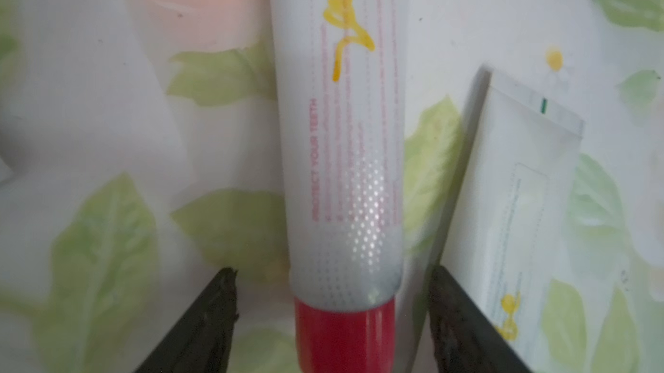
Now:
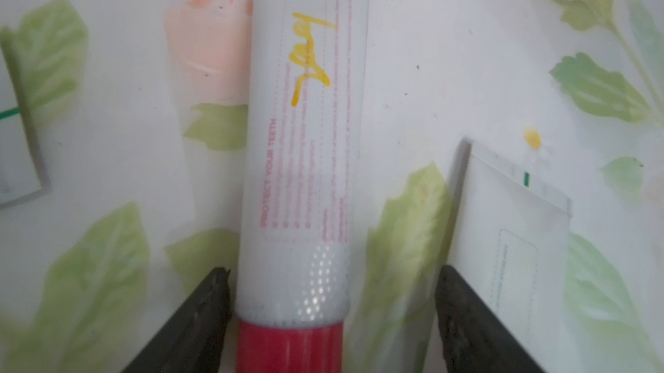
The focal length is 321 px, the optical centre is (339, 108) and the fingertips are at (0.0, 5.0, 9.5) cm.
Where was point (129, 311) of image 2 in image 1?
[146, 275]
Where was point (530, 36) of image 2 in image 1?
out of view
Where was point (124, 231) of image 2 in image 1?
[122, 202]
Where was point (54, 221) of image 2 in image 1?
[40, 203]
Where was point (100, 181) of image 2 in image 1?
[80, 155]
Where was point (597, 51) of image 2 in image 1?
out of view
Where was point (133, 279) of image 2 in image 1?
[143, 247]
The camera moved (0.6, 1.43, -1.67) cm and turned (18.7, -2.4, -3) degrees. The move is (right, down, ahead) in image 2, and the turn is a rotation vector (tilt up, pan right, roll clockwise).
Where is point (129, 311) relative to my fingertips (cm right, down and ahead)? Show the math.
In image 1: (146, 275)
Lens distortion: small
Without the rotation = (146, 275) rotated by (-18.7, 2.4, 3) degrees = (102, 420)
Disparity in y = 420 - 311 = 109 px
Pixels from centre = 420 - 108 = 312 px
Depth = (focal length * move down - pixels from centre * move ahead) / disparity = (321 * 1.43 - 312 * (-1.67)) / 109 = (459.03 - (-521.04)) / 109 = 980.07 / 109 = 9.0 cm
Right of the camera ≈ -5.9 cm
Down from the camera ≈ 5.4 cm
Offset = (right, down, depth) - fingertips = (-5.9, 5.4, 9.0) - (0.0, 5.0, 9.5) = (-5.9, 0.4, -0.5) cm
Is that point where the fingertips would close? no
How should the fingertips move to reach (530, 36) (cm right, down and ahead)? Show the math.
In image 1: out of view, so can't triangulate
Estimated depth ≈ 14.5 cm
Right of the camera ≈ 8.7 cm
Down from the camera ≈ -3.0 cm
Offset = (right, down, depth) - fingertips = (8.7, -3.0, 14.5) - (0.0, 5.0, 9.5) = (8.7, -8.0, 5.0) cm
Is that point where the fingertips would close? no
